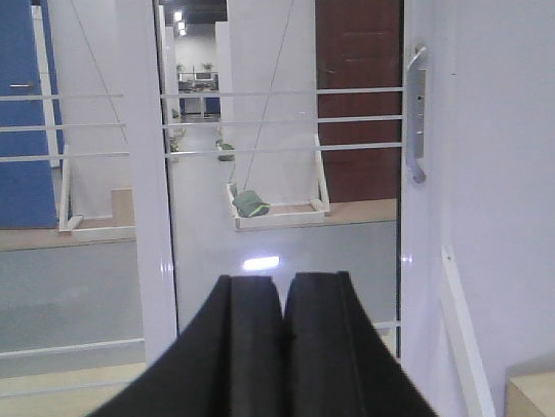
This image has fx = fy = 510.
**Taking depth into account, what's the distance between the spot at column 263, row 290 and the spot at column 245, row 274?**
Around 118.0 centimeters

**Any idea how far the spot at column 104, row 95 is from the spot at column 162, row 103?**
Around 13.8 centimeters

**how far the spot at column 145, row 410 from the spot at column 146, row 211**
Around 116.9 centimeters

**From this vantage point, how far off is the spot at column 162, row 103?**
Around 117.1 centimeters

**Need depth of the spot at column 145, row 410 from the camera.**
Around 7.1 centimeters

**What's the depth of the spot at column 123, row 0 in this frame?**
Around 103.8 centimeters

